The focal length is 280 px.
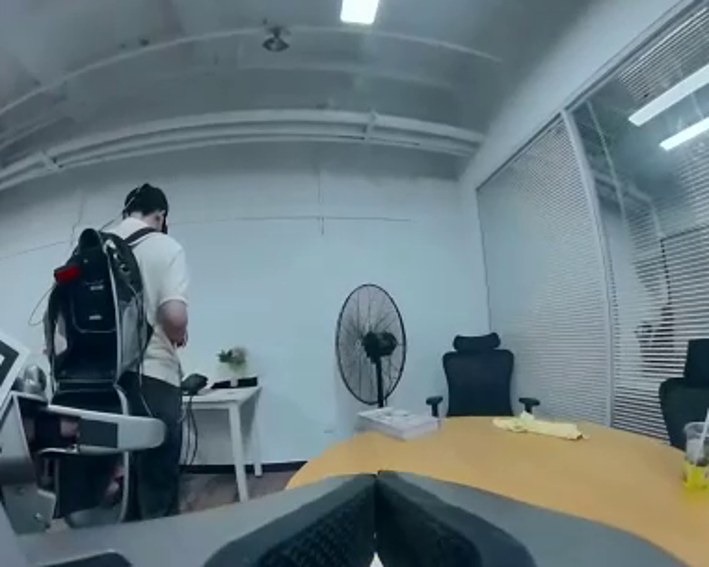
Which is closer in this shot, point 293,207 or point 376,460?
point 376,460

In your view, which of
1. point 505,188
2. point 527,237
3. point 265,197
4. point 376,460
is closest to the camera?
point 376,460

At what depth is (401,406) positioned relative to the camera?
212.6 centimetres

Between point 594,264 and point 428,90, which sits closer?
point 594,264

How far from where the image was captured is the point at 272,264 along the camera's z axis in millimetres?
2321

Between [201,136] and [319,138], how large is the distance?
92.7cm

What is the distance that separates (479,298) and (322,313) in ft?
4.357

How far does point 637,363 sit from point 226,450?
2812 mm

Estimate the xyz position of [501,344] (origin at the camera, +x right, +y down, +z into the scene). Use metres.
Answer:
(1.129, 0.449, 1.941)

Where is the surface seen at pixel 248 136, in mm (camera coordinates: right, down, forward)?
(-852, -1193, 2143)

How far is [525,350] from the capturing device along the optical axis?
1667 millimetres

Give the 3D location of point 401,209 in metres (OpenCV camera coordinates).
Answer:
(0.418, -0.691, 2.562)

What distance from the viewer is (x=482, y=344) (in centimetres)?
188.0

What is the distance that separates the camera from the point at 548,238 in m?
1.536

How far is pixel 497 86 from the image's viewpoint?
197.4cm

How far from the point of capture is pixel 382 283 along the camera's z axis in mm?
2370

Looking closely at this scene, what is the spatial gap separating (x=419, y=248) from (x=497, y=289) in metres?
0.772

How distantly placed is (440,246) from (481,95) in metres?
1.453

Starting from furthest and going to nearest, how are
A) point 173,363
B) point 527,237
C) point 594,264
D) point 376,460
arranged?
point 527,237
point 594,264
point 173,363
point 376,460

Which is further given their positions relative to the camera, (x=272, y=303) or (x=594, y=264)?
(x=272, y=303)

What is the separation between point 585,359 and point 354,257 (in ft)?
6.045

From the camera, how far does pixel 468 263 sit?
96.83 inches

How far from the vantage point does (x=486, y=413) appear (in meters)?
1.598
